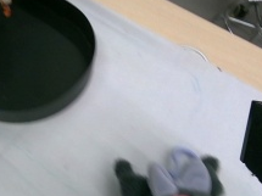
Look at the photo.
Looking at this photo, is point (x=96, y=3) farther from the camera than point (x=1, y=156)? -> Yes.
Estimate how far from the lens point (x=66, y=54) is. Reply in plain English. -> Somewhere near 0.287 m.
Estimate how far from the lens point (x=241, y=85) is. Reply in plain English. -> Point (x=241, y=85) sits about 0.318 m away.
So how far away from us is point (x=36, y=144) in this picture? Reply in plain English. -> I'd estimate 0.238 m.
